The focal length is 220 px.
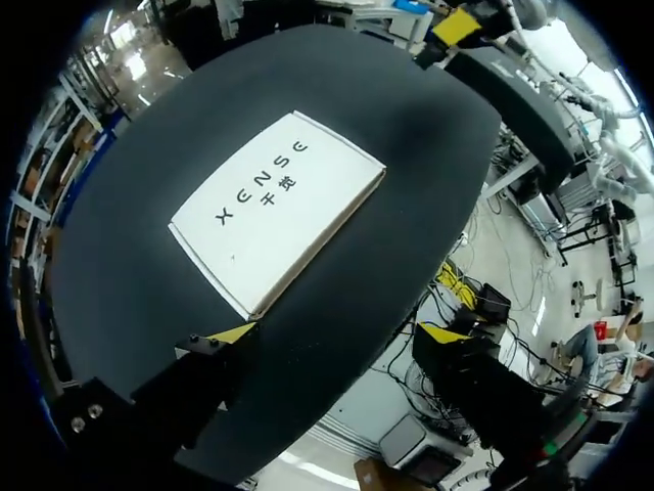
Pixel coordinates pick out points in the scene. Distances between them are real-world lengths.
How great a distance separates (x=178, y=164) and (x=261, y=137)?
157 millimetres

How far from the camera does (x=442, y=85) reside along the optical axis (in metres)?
0.34

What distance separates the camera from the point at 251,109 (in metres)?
0.27

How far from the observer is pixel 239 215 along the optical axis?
0.18 m

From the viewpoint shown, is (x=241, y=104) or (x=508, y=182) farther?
(x=508, y=182)

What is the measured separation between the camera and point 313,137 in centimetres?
21.5

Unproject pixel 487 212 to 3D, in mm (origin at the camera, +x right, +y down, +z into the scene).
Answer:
(999, -269, 1151)

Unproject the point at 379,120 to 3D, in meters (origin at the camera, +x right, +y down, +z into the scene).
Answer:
(0.067, -0.206, 0.283)

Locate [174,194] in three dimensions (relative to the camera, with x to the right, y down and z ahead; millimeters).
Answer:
(-226, -81, 229)

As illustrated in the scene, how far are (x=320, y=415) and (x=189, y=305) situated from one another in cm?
19.2

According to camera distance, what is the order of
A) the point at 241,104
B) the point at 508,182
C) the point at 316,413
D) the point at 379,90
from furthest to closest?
the point at 508,182, the point at 379,90, the point at 241,104, the point at 316,413

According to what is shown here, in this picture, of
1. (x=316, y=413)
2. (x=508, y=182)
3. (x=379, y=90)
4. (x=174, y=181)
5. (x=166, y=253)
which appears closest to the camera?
(x=316, y=413)

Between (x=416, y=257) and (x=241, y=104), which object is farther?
(x=241, y=104)

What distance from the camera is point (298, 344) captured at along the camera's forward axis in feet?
0.67

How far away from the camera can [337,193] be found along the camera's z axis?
0.653ft

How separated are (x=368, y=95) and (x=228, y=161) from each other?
26.5 centimetres

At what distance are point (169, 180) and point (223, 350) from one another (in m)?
0.30

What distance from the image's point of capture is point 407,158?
268 mm

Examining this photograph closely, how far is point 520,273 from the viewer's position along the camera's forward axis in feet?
3.57

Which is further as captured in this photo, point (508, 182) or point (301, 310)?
point (508, 182)

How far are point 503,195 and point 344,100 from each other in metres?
1.48

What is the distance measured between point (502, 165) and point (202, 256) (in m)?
1.84

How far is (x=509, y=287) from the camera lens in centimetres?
105.4
